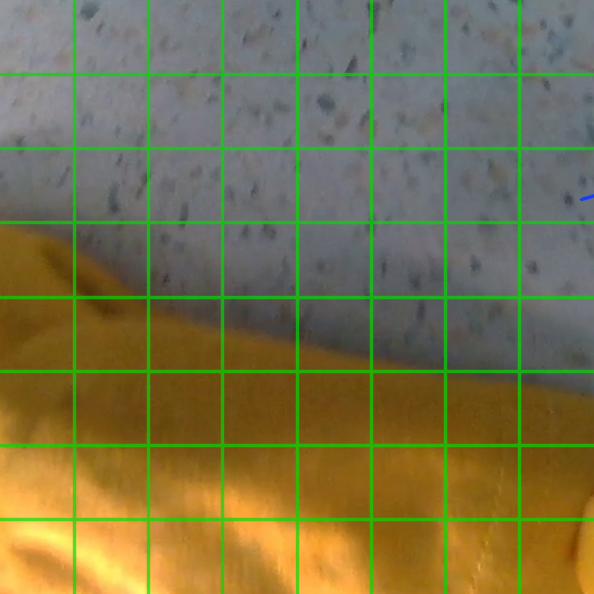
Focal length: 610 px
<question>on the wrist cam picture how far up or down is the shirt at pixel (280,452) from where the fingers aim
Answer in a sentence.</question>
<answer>Offset is 0.6cm up.</answer>
